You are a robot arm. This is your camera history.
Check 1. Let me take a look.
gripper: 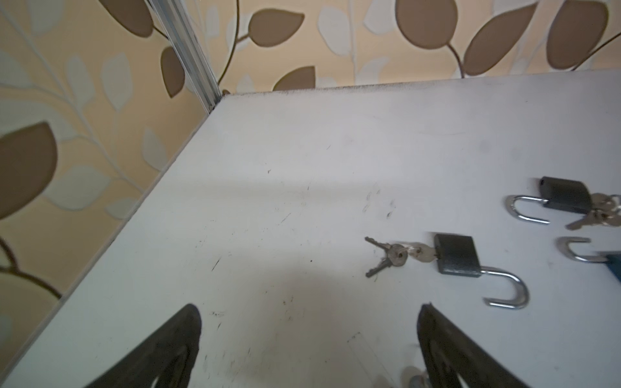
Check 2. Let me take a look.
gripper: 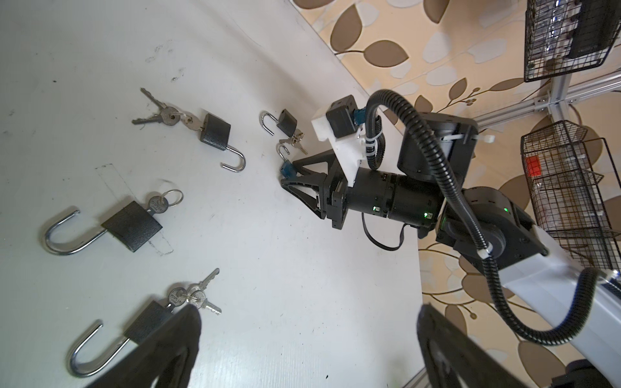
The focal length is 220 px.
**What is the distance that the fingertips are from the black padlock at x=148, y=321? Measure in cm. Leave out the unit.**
16.9

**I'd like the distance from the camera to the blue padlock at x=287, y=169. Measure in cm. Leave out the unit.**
33.1

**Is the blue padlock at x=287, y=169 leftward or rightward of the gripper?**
left

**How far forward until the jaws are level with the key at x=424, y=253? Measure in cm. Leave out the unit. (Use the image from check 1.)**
8.7

